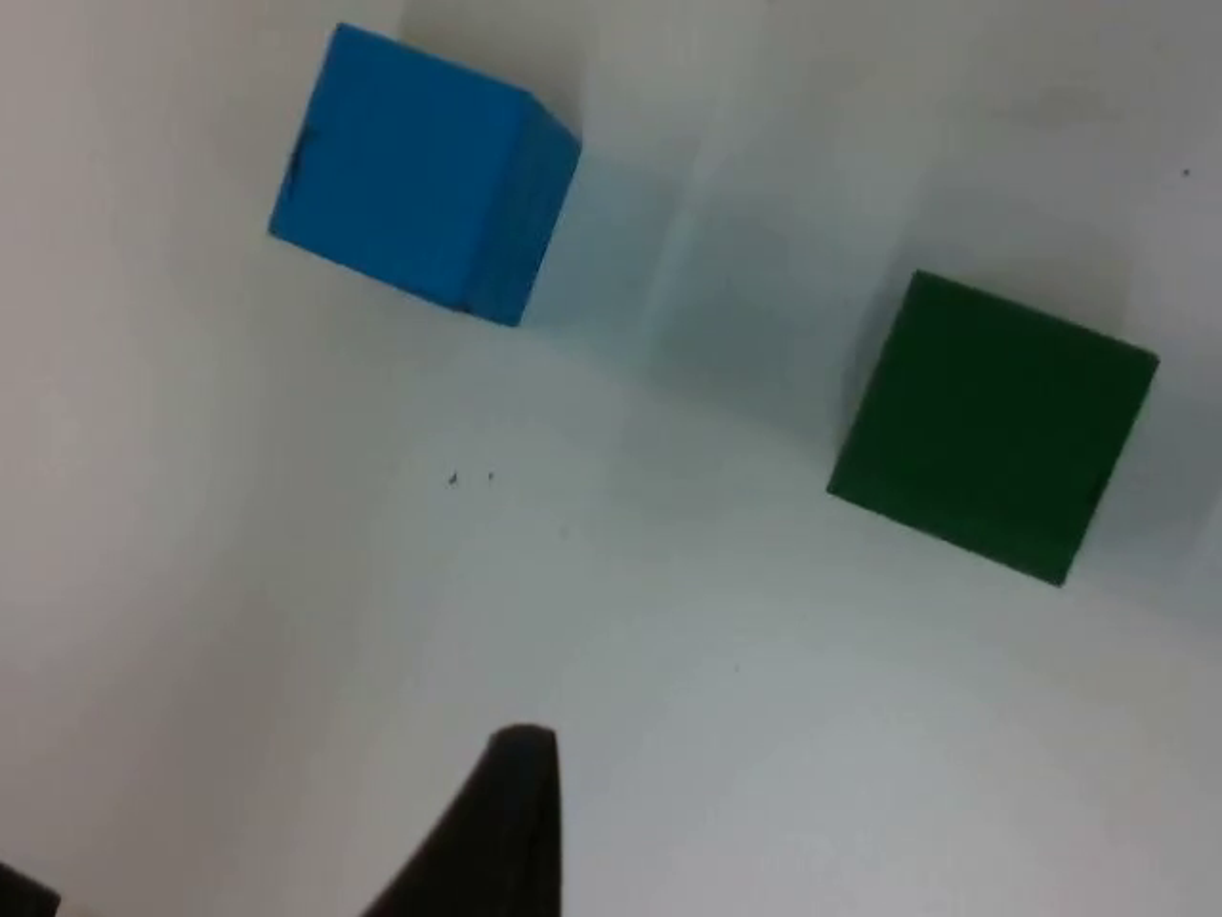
The real width of the green cube at column 995, row 425 is roughly 2 inches.
The green cube at column 995, row 425 is at a depth of 9 inches.
The image puts the blue cube at column 422, row 172 at a depth of 10 inches.
